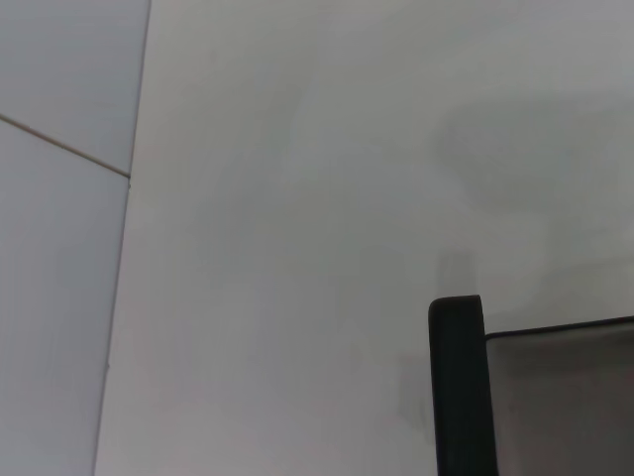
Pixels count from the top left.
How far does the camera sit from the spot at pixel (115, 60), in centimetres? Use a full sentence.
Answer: The spot at pixel (115, 60) appears at a camera distance of 45.7 centimetres.
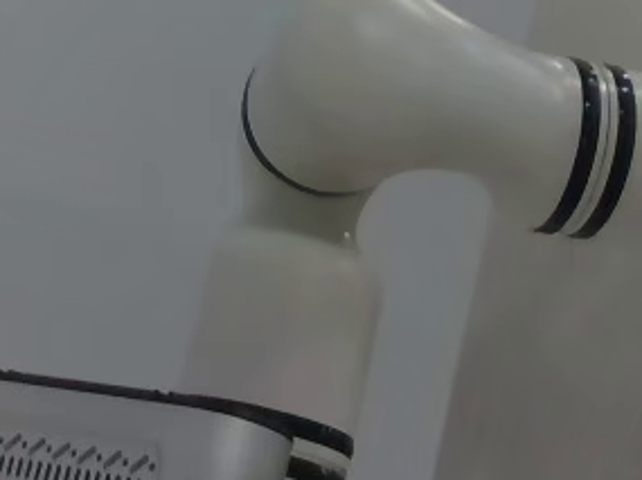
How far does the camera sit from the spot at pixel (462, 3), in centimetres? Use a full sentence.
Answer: The spot at pixel (462, 3) appears at a camera distance of 89.1 centimetres.
